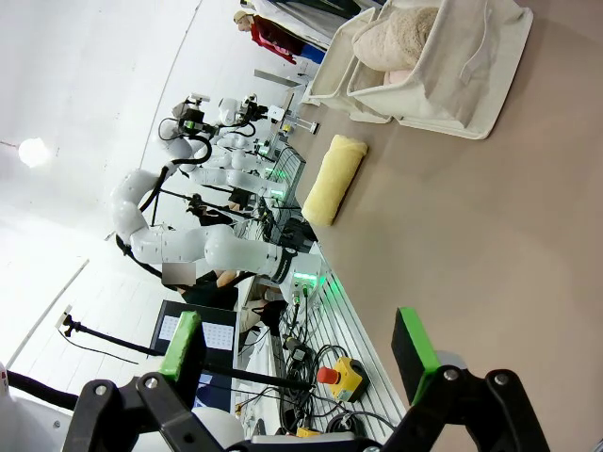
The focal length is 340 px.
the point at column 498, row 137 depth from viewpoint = 14 inches
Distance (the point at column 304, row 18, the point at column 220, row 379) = 77 inches
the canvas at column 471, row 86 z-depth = 14 inches
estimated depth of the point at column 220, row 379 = 48 inches
